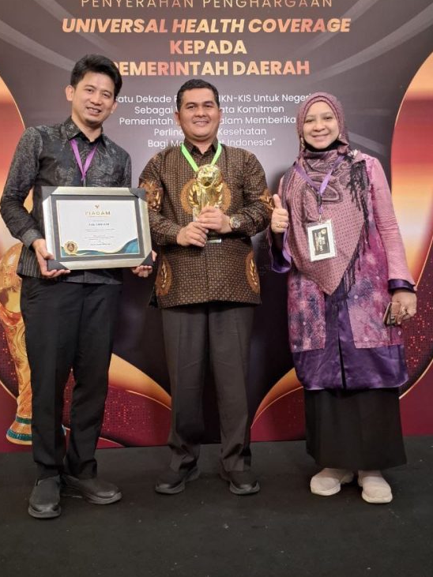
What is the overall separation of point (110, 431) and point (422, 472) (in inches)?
58.0

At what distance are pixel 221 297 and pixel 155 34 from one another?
1.52 meters

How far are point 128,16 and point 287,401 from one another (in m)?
2.16

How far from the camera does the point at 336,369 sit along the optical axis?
208 centimetres

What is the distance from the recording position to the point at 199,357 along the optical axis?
225cm

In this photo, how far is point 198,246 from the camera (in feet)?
7.17

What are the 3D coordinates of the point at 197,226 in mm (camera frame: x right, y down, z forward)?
(-73, -245, 2115)

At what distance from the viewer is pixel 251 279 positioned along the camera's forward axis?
2265mm

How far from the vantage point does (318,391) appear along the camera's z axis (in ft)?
7.02

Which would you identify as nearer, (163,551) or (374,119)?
(163,551)

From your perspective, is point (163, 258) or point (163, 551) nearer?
point (163, 551)

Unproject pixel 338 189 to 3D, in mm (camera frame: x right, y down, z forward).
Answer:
(472, -387, 2113)

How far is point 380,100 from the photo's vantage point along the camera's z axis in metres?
2.87

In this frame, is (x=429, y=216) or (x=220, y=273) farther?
(x=429, y=216)

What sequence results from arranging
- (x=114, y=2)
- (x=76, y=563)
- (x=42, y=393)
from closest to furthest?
(x=76, y=563) < (x=42, y=393) < (x=114, y=2)

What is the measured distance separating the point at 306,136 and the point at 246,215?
1.30ft

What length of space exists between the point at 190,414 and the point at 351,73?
194cm

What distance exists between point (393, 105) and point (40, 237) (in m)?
1.99

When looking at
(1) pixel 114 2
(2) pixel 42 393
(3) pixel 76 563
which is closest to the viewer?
(3) pixel 76 563

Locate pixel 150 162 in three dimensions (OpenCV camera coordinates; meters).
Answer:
(-0.29, -0.55, 2.35)

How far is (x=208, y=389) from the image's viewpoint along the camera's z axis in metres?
2.82

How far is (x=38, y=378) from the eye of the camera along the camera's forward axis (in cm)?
203

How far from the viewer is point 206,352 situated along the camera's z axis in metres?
2.30
